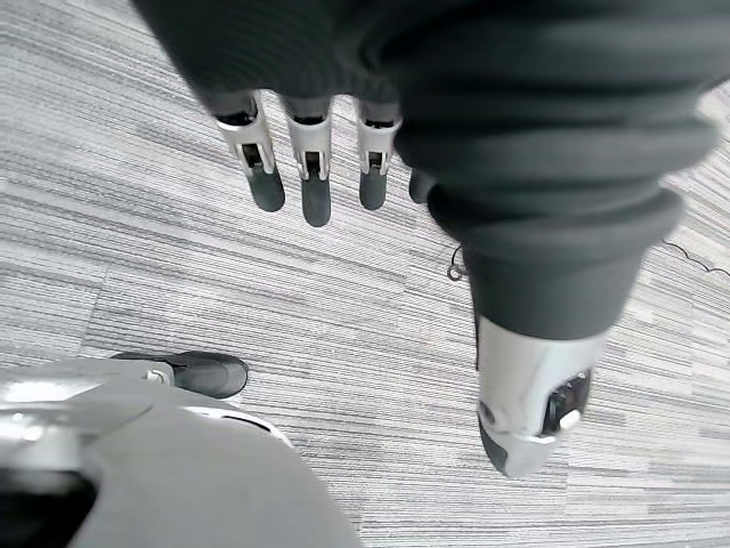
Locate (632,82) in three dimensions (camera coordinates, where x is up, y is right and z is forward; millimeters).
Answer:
(25, 33, 44)

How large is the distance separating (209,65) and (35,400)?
6.18 inches

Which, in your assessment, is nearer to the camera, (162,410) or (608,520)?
(162,410)

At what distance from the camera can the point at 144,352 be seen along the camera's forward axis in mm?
506

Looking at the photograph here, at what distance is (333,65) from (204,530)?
0.350 feet

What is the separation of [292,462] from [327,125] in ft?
0.46

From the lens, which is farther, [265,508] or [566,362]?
[265,508]

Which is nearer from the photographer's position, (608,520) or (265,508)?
(265,508)

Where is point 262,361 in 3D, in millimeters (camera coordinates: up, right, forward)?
(-126, -178, 557)

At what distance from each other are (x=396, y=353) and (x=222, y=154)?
45.6 cm

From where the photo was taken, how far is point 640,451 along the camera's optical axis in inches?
33.82

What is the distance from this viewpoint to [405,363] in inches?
25.75

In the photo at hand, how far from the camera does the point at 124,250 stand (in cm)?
50.4

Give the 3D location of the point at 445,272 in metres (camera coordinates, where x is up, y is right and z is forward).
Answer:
(0.023, 0.147, 0.705)

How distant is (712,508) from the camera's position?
3.076ft

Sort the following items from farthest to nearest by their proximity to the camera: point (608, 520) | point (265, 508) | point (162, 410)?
point (608, 520)
point (162, 410)
point (265, 508)

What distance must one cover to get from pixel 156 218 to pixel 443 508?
71.2 cm

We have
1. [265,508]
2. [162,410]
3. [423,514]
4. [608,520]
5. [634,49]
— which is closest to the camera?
[634,49]

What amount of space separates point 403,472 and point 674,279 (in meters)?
0.95

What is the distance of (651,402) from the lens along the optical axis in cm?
89.1

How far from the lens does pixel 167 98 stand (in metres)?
0.54

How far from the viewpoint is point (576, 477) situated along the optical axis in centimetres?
78.2

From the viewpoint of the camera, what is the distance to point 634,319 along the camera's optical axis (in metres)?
0.90
